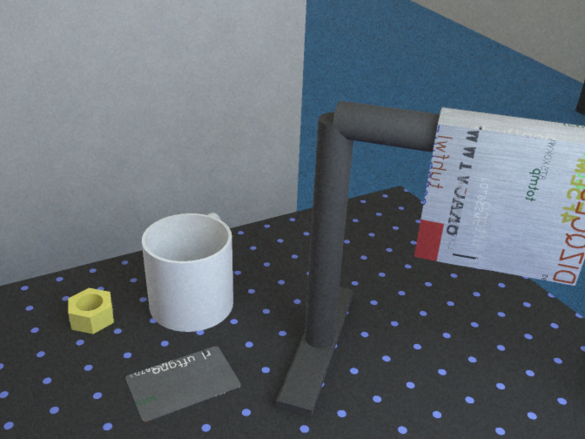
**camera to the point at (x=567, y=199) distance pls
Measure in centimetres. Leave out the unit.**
39.7

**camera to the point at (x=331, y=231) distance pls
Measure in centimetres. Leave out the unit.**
46.7

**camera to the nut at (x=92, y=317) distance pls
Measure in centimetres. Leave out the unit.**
54.4

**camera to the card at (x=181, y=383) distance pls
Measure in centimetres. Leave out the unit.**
50.6

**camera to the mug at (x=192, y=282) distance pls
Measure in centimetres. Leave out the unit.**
53.1

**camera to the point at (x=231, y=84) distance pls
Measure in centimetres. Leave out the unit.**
95.7

